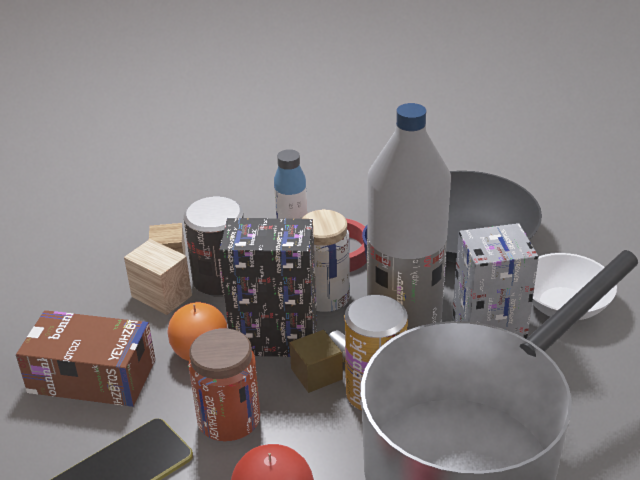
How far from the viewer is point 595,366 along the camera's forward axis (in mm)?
1087

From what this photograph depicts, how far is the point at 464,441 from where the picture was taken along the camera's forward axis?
3.273 ft

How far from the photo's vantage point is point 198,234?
1146 mm

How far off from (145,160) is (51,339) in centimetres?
48.1

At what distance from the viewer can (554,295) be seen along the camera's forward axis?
118.3 cm

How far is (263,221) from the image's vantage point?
106.3 centimetres

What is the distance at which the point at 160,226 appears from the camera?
49.55 inches

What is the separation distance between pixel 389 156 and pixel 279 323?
24.6 cm

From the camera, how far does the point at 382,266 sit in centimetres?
102.6

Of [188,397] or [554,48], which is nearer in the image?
[188,397]

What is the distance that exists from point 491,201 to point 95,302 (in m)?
0.56

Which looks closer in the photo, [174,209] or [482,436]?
[482,436]

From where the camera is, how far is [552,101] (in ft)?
5.22

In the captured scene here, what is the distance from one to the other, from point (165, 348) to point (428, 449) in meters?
0.34

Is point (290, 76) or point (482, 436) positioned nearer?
point (482, 436)

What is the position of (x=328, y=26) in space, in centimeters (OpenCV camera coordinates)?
(1.7, -42.2, 186.1)

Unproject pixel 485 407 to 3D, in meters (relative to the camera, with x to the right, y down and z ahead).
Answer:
(0.182, 0.184, 1.035)
